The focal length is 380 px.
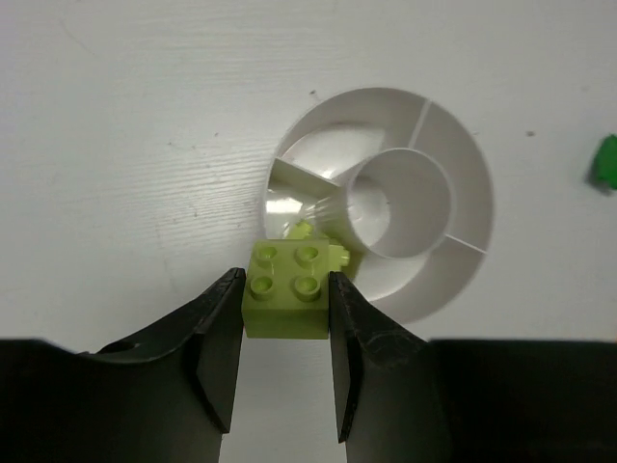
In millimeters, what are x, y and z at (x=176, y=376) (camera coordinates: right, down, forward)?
(-22, 25, 67)

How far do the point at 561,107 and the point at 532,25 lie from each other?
3.19 inches

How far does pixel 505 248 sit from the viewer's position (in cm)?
34.6

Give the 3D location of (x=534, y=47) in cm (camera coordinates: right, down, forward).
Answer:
(21.9, -17.6, 35.1)

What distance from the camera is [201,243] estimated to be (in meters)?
0.307

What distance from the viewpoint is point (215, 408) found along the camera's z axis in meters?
0.095

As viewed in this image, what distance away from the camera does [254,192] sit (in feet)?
1.027

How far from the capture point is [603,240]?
1.184 ft

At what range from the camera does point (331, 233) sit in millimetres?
246

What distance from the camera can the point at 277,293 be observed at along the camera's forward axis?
136 mm

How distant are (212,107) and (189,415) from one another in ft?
0.909

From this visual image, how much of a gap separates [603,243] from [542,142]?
11.6 cm

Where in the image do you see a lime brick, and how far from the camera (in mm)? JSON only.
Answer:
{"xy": [286, 306], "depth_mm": 133}

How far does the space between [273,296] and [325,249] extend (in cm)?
3.0

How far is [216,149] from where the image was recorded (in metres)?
0.309

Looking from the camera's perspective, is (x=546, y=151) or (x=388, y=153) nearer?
(x=388, y=153)

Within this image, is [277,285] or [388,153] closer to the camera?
[277,285]
